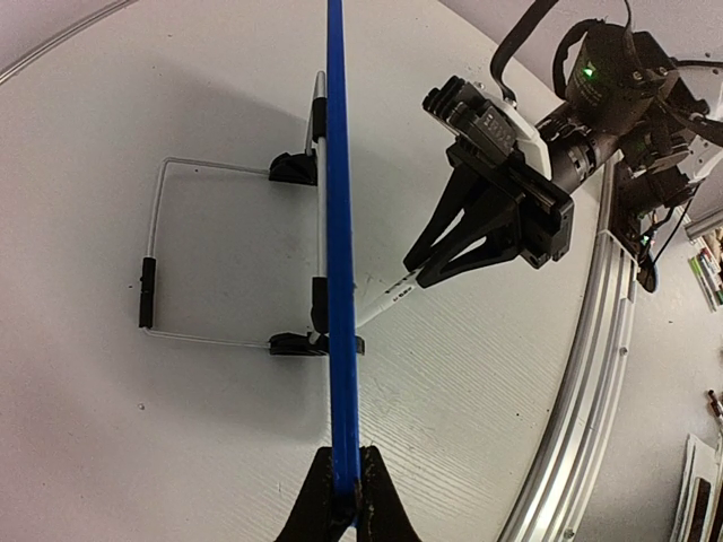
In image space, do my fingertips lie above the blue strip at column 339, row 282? No.
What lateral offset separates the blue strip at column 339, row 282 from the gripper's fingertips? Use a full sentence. Relative to the jaws, the side-to-side position of the blue strip at column 339, row 282 is 0.3 centimeters to the left.
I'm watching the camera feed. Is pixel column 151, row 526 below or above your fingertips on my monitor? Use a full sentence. In the photo, pixel column 151, row 526 is below the fingertips.
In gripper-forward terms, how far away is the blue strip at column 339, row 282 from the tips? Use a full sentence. The remaining forward travel before the fingers are even with the blue strip at column 339, row 282 is 1.4 centimeters.
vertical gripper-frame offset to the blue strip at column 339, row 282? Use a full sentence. The up/down offset of the blue strip at column 339, row 282 from the tool axis, in the gripper frame, is 4.6 centimeters up.
